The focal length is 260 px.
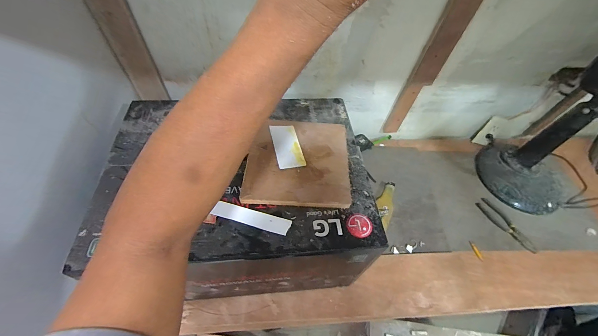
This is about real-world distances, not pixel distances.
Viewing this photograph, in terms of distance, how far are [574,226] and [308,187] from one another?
996 mm

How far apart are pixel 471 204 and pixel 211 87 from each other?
39.04 inches

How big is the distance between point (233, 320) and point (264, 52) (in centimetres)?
66.9

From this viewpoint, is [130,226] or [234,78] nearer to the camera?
[234,78]

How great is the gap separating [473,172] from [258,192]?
88.4 cm

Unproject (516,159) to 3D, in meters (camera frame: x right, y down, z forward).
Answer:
(0.790, -0.032, 0.947)

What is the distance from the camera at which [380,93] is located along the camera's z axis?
86.2cm

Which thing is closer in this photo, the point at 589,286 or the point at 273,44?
the point at 273,44

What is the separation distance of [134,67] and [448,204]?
1058 millimetres

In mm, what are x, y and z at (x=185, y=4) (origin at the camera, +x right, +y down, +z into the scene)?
(-261, -377, 600)

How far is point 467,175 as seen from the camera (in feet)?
3.22

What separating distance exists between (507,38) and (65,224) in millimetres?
1204

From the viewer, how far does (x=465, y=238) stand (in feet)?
2.71

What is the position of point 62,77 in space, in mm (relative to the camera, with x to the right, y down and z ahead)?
(-440, -169, 484)

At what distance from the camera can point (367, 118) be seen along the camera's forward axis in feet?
3.22

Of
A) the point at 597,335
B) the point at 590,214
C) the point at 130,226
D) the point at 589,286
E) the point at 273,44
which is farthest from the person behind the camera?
the point at 597,335

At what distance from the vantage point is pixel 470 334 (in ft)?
2.76

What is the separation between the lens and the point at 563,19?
26.99 inches

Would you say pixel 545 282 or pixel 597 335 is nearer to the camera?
pixel 545 282

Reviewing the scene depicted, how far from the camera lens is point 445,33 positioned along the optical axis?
2.259 ft

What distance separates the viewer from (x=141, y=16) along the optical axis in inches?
24.14

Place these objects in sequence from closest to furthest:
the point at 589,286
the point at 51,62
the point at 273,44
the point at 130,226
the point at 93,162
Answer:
the point at 273,44 < the point at 130,226 < the point at 51,62 < the point at 93,162 < the point at 589,286

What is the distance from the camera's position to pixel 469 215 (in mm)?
894
